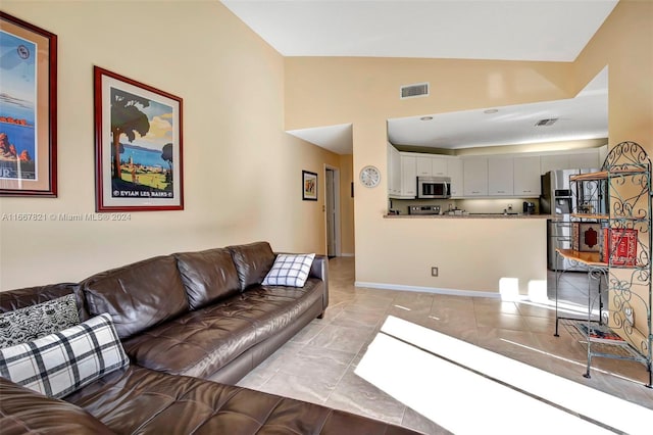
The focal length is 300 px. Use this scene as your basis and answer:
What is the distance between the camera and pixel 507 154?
6.06 metres

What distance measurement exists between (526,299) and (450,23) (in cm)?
320

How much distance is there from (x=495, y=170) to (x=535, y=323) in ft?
13.1

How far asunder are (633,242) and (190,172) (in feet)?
11.8

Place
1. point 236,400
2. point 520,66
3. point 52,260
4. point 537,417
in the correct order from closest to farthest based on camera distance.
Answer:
1. point 236,400
2. point 537,417
3. point 52,260
4. point 520,66

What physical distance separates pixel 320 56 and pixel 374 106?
3.75 ft

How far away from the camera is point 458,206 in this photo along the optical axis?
21.8 ft

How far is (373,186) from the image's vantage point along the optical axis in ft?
14.2

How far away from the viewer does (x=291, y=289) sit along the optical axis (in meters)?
2.73

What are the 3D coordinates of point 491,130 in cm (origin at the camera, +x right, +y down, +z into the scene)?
(267, -142, 492)

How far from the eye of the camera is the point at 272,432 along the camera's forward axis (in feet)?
3.26

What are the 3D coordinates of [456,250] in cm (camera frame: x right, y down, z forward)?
(170, 43, 396)

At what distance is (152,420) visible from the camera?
3.51 feet

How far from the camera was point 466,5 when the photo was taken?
272cm

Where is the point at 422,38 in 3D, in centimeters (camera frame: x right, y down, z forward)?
(108, -201, 340)

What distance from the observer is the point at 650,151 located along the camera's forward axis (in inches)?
82.2

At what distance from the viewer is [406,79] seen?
4074 mm

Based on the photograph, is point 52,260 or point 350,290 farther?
point 350,290

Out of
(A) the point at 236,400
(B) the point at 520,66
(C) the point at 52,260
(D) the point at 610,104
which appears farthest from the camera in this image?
(B) the point at 520,66

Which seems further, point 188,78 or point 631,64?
point 188,78

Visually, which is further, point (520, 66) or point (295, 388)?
point (520, 66)

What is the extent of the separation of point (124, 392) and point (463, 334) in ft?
8.24

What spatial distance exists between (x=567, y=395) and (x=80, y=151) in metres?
3.54
